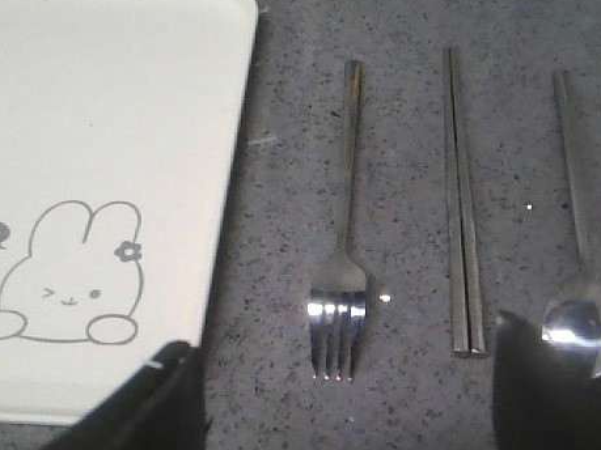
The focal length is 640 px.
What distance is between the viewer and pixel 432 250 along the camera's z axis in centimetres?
29.4

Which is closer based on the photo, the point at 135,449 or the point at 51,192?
the point at 135,449

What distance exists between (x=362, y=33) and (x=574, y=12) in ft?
0.434

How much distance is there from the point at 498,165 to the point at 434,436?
0.461 feet

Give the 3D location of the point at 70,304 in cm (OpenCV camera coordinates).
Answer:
(-9.7, 3.3, 28.3)

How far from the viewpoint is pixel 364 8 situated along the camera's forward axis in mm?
390

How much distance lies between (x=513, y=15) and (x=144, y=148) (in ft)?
0.763

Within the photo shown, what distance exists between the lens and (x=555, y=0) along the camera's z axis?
391mm

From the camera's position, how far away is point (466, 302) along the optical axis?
27.8cm

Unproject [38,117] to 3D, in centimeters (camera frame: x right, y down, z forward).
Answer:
(-13.5, -5.6, 34.3)

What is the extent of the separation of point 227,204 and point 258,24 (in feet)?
0.434

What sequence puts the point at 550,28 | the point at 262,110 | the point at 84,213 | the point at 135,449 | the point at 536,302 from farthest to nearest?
the point at 550,28
the point at 262,110
the point at 84,213
the point at 536,302
the point at 135,449

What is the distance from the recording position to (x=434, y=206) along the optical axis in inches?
12.09

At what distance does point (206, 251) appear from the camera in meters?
0.287

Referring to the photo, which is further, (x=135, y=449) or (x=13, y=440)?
(x=13, y=440)

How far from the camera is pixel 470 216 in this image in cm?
30.3

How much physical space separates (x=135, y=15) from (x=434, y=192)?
210 millimetres

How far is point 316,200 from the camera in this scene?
1.019 ft

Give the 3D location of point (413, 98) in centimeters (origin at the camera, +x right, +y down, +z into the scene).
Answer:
(6.1, -6.9, 34.7)

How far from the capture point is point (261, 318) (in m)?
0.277

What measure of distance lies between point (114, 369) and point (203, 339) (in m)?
0.036

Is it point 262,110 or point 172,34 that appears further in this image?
point 172,34

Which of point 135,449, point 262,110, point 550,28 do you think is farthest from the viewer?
point 550,28
